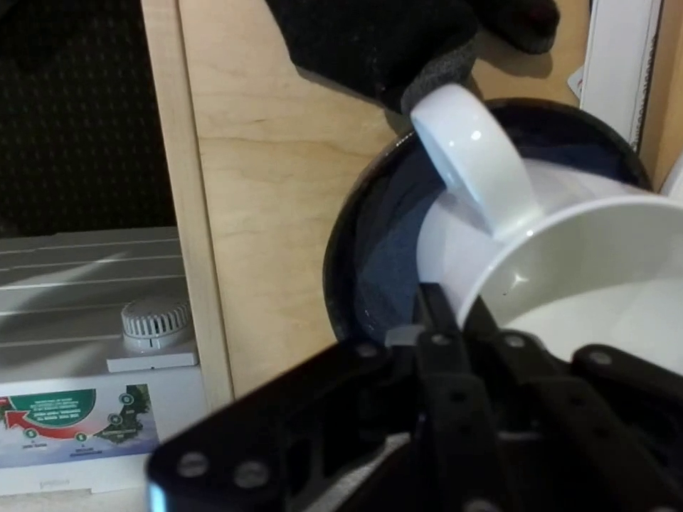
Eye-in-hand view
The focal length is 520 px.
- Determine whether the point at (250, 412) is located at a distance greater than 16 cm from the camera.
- No
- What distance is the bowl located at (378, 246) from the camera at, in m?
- Around 0.317 m.
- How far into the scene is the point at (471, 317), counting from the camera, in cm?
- 14.7 cm or so.
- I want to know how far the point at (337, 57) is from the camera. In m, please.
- Depth: 0.287 m.
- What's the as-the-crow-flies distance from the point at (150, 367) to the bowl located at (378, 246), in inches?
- That's roughly 10.7 in.
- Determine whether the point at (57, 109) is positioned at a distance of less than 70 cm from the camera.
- No
